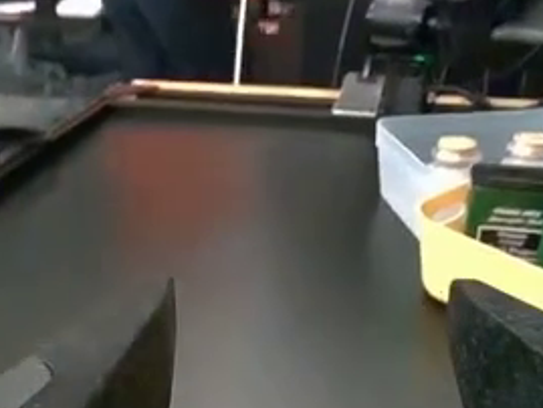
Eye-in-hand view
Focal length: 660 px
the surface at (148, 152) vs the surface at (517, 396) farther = surface at (148, 152)
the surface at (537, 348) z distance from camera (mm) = 80
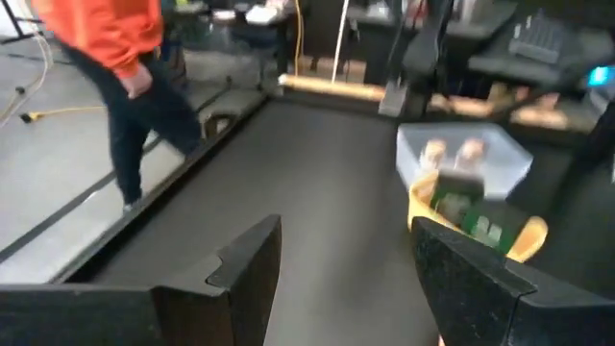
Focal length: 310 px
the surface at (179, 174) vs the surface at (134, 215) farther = surface at (179, 174)
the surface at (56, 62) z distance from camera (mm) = 3669
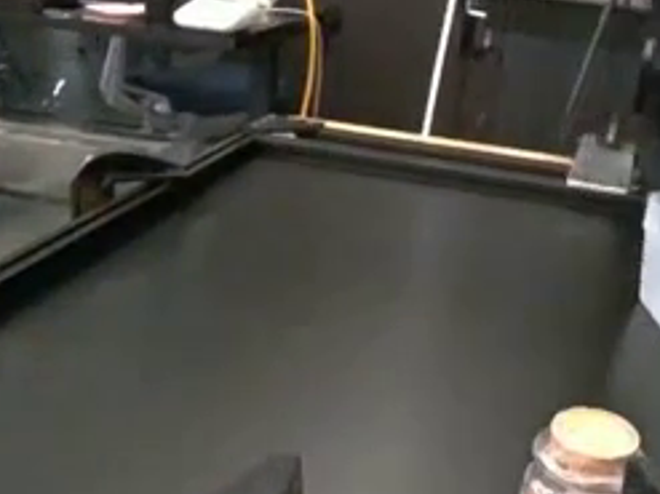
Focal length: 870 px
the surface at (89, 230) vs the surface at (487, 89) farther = surface at (487, 89)
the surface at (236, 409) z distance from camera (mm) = 402
